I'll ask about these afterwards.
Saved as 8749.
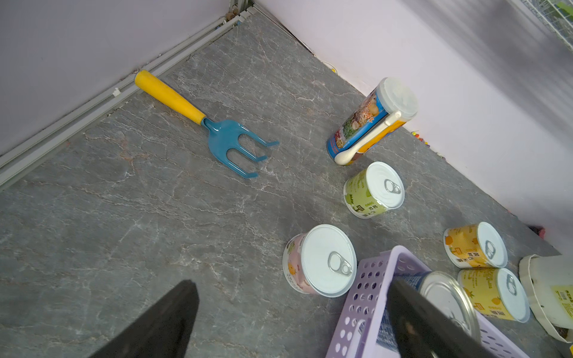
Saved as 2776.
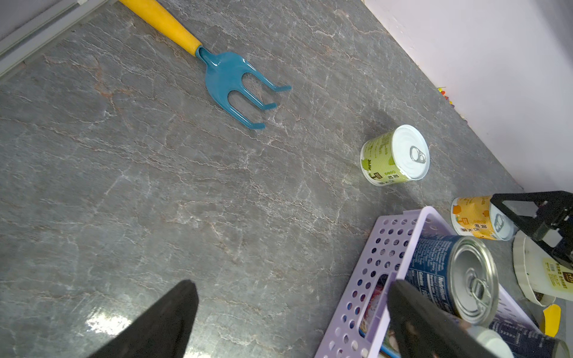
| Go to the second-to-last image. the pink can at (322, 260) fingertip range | 15 cm |
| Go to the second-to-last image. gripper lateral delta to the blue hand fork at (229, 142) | 9 cm to the left |
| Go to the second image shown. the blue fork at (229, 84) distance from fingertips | 23 cm |
